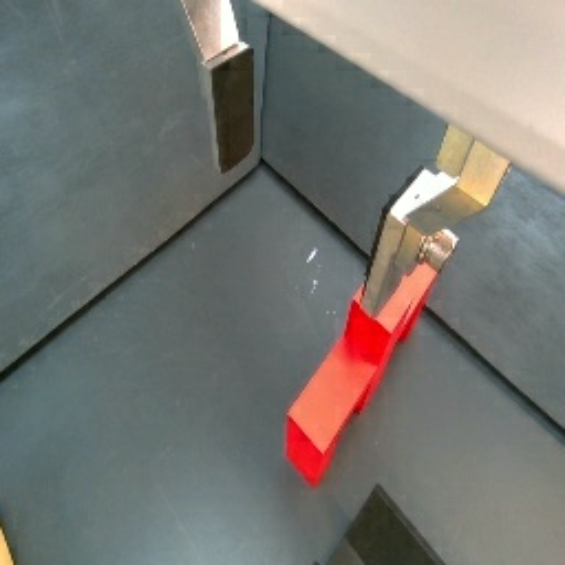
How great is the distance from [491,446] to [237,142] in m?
0.275

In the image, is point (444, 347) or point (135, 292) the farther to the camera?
point (135, 292)

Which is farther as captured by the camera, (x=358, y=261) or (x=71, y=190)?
(x=358, y=261)

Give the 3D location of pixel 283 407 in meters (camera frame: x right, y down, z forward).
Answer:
(0.007, 0.079, 0.299)

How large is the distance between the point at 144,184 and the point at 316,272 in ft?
0.634

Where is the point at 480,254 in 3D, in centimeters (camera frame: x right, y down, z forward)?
(18.6, -2.1, 31.3)

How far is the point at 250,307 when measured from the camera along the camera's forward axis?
1.135 ft

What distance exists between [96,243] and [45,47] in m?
0.135

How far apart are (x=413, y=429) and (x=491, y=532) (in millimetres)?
73

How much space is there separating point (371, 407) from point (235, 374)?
122 millimetres

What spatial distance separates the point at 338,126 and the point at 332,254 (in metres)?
0.108

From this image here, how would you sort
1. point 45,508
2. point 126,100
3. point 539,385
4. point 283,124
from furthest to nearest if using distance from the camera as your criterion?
point 283,124, point 126,100, point 539,385, point 45,508

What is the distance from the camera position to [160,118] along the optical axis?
363 millimetres

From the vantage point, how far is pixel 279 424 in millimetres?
292

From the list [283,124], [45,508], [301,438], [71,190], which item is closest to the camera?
[301,438]

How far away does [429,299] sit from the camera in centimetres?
33.5

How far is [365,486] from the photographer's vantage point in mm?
270

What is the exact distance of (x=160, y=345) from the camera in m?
0.326

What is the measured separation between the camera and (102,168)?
1.104 ft

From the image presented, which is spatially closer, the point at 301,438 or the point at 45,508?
the point at 301,438

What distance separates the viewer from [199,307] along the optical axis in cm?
34.5

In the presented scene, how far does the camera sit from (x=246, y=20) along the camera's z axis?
16.07 inches

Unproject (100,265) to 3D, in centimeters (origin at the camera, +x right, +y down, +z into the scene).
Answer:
(-17.4, -1.4, 34.1)
